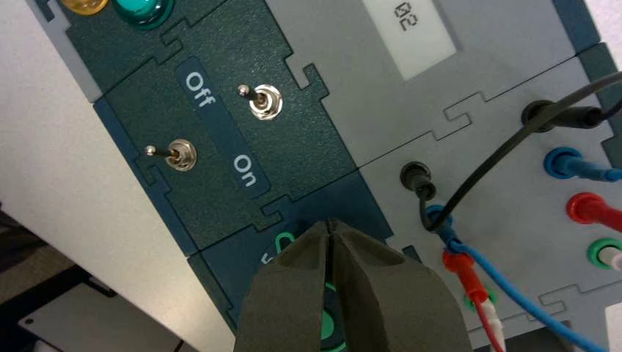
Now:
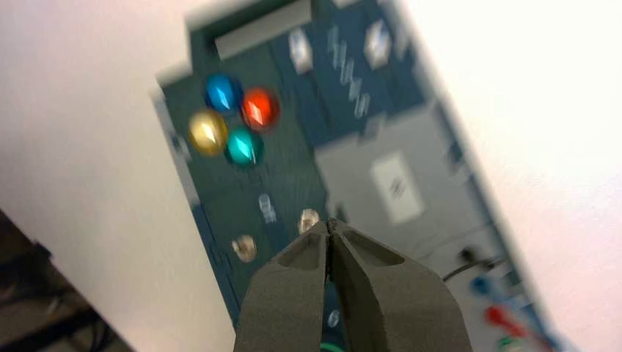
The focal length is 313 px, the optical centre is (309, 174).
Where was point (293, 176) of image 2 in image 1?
[228, 23]
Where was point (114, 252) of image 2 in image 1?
[64, 189]
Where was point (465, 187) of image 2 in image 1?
out of view
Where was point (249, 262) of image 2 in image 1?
[189, 171]
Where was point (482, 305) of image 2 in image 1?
[566, 192]
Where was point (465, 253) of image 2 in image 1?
[537, 108]
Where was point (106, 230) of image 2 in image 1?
[46, 164]
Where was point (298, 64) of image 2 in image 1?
out of view
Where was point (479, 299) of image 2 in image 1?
[561, 183]
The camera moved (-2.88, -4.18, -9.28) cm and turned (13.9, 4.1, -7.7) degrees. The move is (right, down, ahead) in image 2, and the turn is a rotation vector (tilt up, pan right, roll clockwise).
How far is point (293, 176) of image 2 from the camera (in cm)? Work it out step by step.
Same point in image 1: (228, 23)
Lens distortion: small
With the camera's turn undone = (228, 23) rotated by (-13.9, -4.1, 7.7) degrees = (226, 96)
Parallax in y = 96 - 176 = -80 px
Pixels from centre = 96 - 174 = -78 px
Depth = (focal length * move down - pixels from centre * move ahead) / parallax = (313 * (-4.18) - (-78) * (-9.28)) / (-80) = (-1308.34 - 723.84) / (-80) = -2032.18 / (-80) = 25.4 cm
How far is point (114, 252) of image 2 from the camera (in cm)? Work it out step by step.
Same point in image 1: (64, 189)
Lens distortion: small
With the camera's turn undone = (64, 189) rotated by (-13.9, -4.1, 7.7) degrees = (12, 232)
Parallax in x = 12 - 114 = -102 px
Pixels from centre = 12 - 309 = -297 px
Depth = (focal length * move right - pixels from centre * move ahead) / parallax = (313 * (-2.88) - (-297) * (-9.28)) / (-102) = (-901.44 - 2756.16) / (-102) = -3657.6 / (-102) = 35.9 cm
